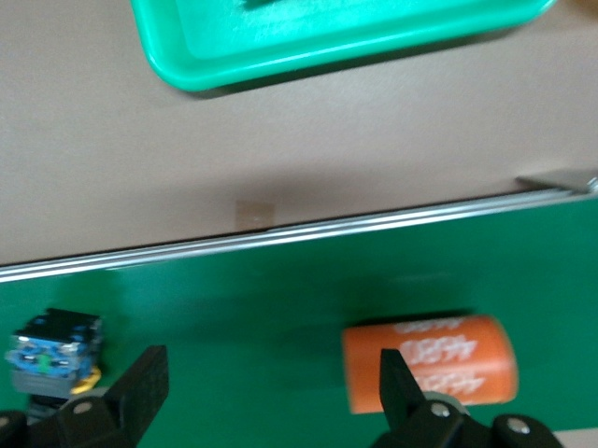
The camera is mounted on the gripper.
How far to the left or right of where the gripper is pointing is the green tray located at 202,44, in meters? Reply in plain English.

Roughly 0.054 m to the left for the green tray located at 202,44.

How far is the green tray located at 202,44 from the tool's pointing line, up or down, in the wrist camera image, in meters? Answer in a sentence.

I'd say 0.171 m up.

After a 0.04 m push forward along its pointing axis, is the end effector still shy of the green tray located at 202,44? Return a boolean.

True

